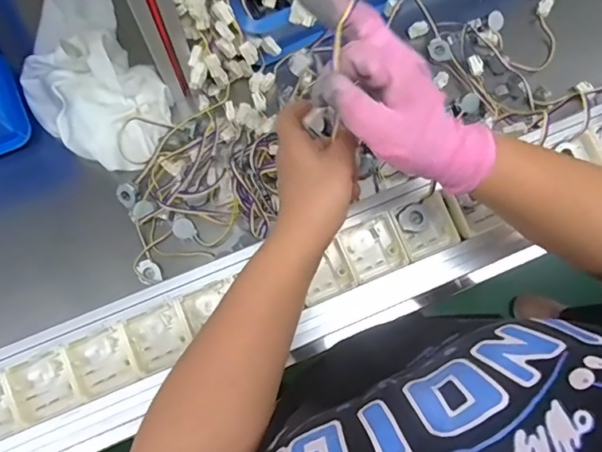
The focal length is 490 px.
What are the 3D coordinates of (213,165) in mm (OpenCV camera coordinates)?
(-106, -74, 601)

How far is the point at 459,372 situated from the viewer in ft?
0.941

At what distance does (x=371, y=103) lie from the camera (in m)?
0.321

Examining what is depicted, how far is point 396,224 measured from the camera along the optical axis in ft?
1.476

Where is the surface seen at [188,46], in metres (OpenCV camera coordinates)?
(-0.127, -0.202, 0.553)

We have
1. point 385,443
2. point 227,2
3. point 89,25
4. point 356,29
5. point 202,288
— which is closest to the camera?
point 385,443

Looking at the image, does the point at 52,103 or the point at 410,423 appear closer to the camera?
the point at 410,423

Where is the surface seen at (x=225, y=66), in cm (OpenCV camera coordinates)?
(-9.1, -19.3, 59.6)

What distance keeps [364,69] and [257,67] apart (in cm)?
34.2

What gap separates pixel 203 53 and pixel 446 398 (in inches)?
17.68

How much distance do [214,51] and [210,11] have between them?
0.147 ft

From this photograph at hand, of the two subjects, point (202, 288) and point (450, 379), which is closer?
point (450, 379)

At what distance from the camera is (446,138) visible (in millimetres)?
329

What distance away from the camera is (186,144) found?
605 mm

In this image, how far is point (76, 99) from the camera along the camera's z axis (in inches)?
22.75

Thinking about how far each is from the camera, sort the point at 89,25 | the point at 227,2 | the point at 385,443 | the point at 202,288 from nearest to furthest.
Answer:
1. the point at 385,443
2. the point at 202,288
3. the point at 227,2
4. the point at 89,25

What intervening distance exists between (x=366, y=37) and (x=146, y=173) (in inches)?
13.86

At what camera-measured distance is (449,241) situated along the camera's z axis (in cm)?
45.7

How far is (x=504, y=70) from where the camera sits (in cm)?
63.5

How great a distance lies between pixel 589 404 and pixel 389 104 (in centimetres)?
20.3

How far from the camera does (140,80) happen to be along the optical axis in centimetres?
60.7

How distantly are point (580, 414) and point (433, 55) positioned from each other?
51.3 cm

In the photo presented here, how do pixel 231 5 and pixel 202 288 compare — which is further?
pixel 231 5
